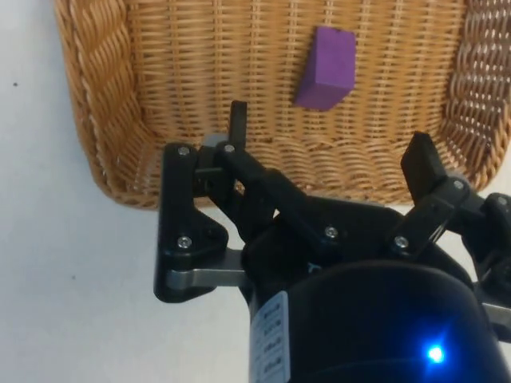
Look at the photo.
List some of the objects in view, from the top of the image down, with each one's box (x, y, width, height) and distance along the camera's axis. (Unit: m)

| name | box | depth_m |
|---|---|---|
| brown wicker basket | [56, 0, 455, 207] | 0.332 |
| purple block | [295, 26, 61, 84] | 0.322 |

